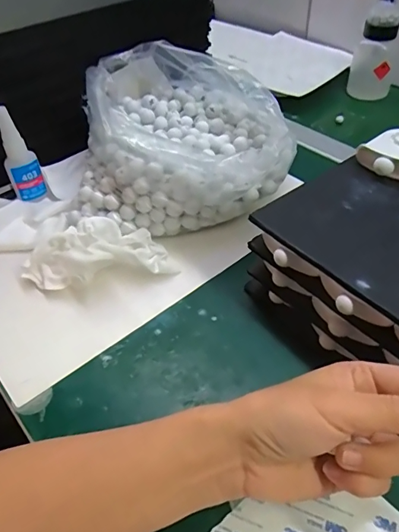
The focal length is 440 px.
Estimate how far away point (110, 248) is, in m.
0.389
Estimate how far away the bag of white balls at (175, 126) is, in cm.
48.9
